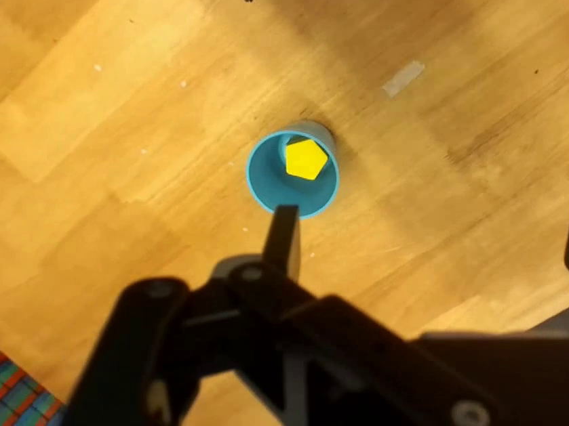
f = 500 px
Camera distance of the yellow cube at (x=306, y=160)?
46.0 centimeters.
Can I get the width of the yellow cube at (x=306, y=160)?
4.0 centimeters.
